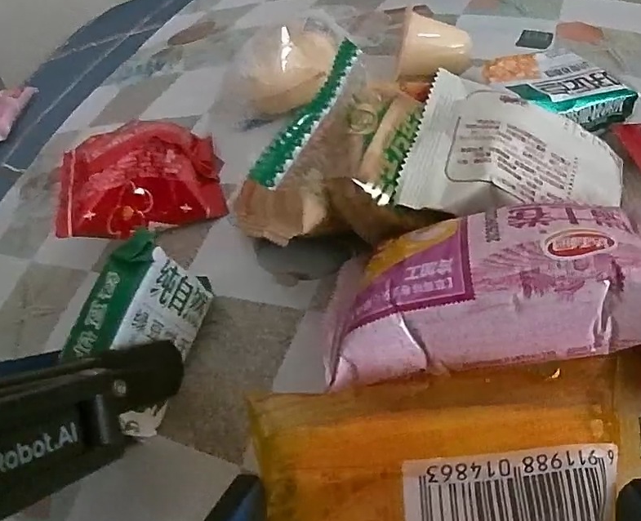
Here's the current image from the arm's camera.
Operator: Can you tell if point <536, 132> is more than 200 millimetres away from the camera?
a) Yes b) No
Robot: b
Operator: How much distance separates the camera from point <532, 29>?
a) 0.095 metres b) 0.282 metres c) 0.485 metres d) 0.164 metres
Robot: b
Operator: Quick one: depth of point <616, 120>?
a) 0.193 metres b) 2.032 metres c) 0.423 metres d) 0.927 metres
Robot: a
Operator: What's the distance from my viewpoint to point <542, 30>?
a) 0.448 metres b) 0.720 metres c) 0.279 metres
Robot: c
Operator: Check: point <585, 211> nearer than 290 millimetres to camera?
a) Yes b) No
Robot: a
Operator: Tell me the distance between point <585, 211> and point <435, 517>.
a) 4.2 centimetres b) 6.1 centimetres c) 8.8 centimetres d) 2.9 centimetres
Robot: c
